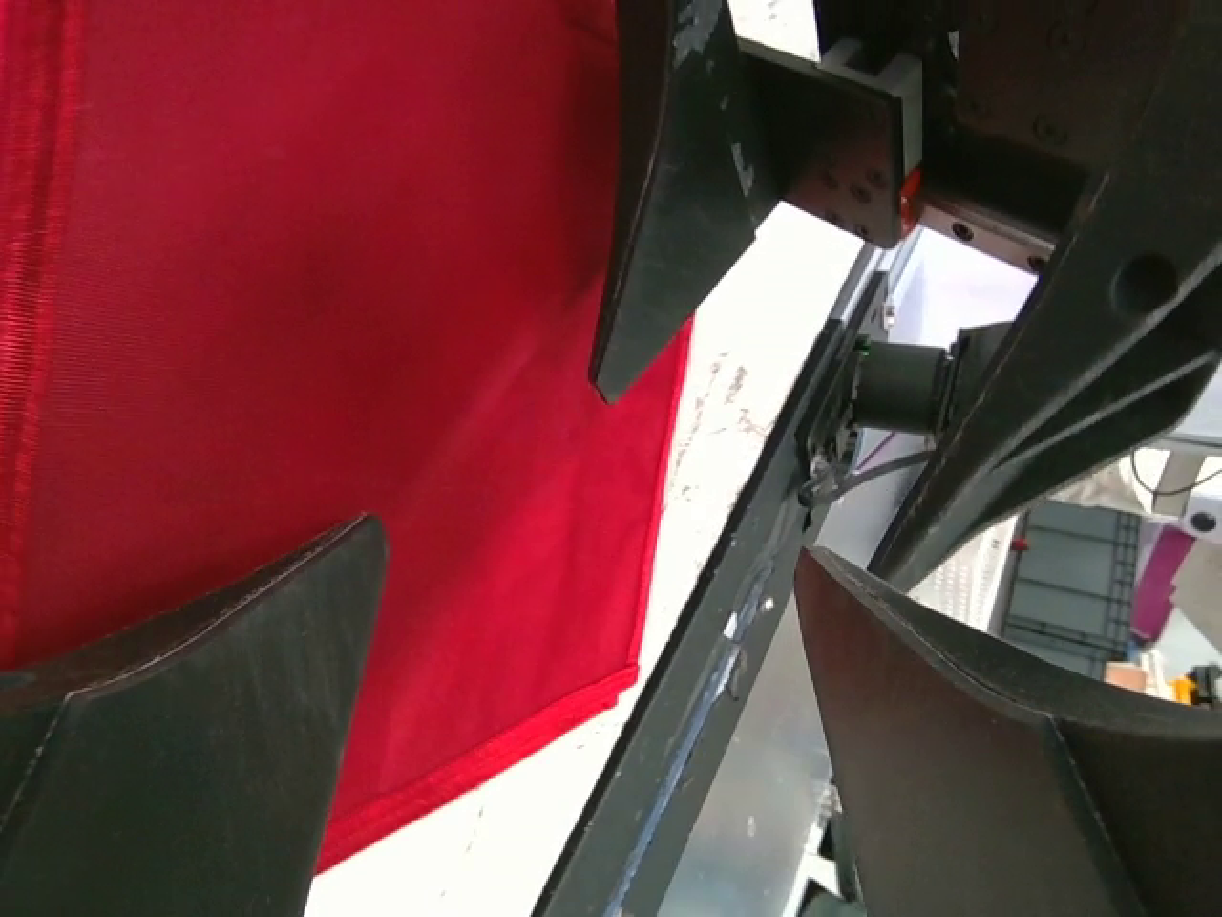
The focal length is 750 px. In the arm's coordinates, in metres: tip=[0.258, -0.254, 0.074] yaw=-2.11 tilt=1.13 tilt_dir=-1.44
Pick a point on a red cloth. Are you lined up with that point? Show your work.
Red cloth: at (308, 228)
Going straight down, the gripper lands at: (382, 513)
Gap right in the image ≈ -0.015 m
Gap up in the image ≈ 0.064 m
Image right, in the arm's axes = (cos(yaw), sin(yaw)) = (cos(-2.11), sin(-2.11)) = (-0.513, -0.858)
Image up, in the arm's axes = (-sin(yaw), cos(yaw)) = (0.858, -0.513)
Move = gap right × image right + gap up × image up = -0.015 × (-0.513, -0.858) + 0.064 × (0.858, -0.513) = (0.063, -0.020) m
New position = tip + move = (0.258, -0.254) + (0.063, -0.020) = (0.321, -0.274) m
Length of the move = √(0.063² + (-0.020)²) = 0.066 m
Lined up (within 0.02 m)? 0.066 ≥ 0.02, so no
